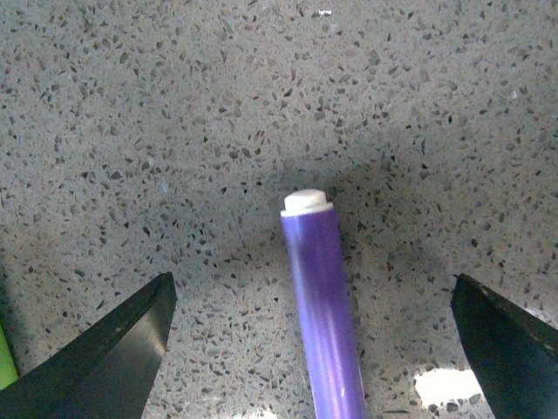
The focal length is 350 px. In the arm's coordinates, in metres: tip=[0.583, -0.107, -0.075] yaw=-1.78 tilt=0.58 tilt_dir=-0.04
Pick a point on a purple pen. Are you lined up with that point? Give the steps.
Purple pen: pixel (322, 305)
Spot straight below the gripper: (309, 287)
Error right in the picture ≈ 0.004 m
Error up in the picture ≈ -0.004 m
Picture right, in the arm's axes = (cos(yaw), sin(yaw)) = (cos(-1.78), sin(-1.78)) = (-0.208, -0.978)
Picture up, in the arm's axes = (-sin(yaw), cos(yaw)) = (0.978, -0.208)
Move = error right × picture right + error up × picture up = 0.004 × (-0.208, -0.978) + (-0.004) × (0.978, -0.208) = (-0.005, -0.003) m
New position = tip + move = (0.583, -0.107) + (-0.005, -0.003) = (0.578, -0.110) m
Length of the move = √((-0.005)² + (-0.003)²) = 0.006 m
Lined up (within 0.02 m)? 0.006 < 0.02, so yes
